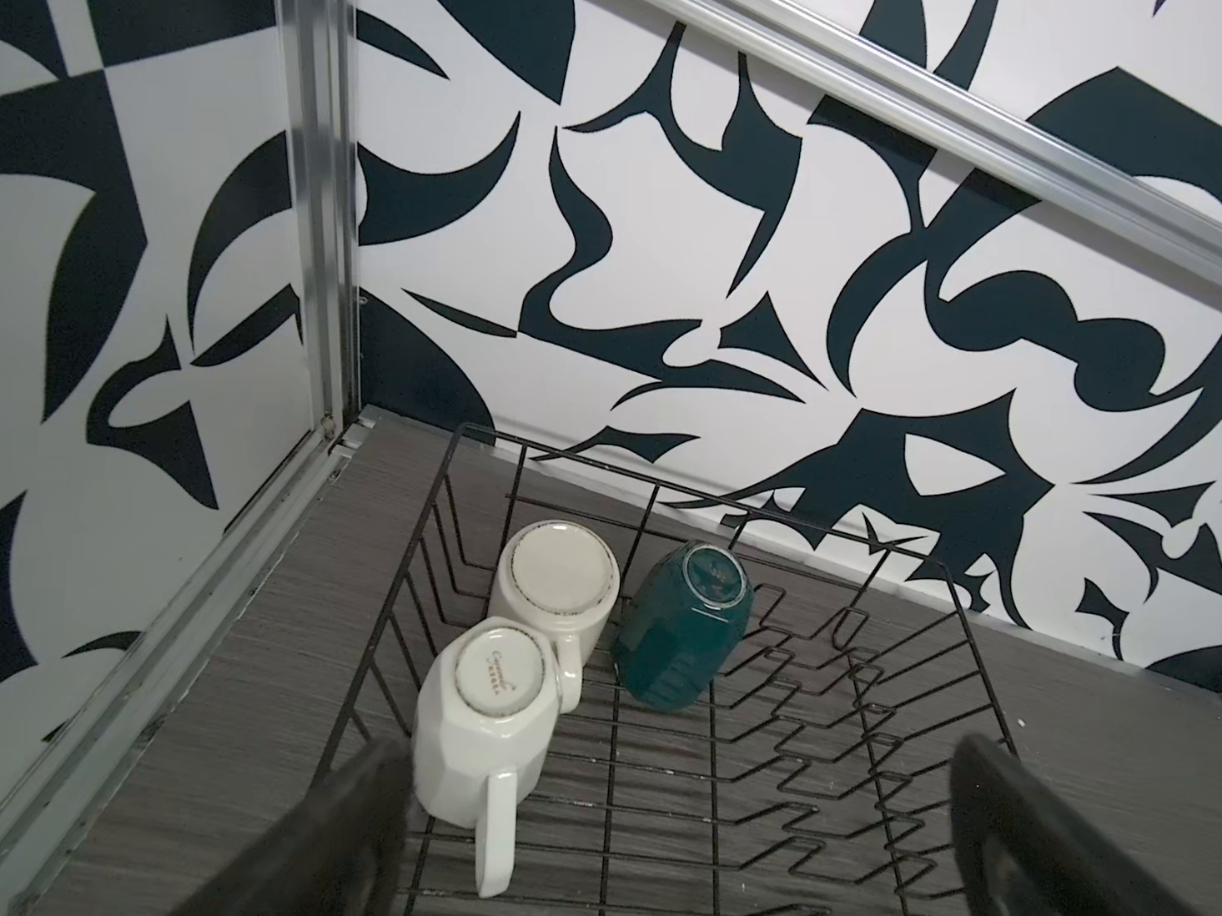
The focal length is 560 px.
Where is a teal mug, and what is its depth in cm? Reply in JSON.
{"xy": [685, 622], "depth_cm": 36.8}
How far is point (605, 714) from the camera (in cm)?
42.8
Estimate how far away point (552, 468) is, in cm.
58.8
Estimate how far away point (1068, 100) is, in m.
0.373
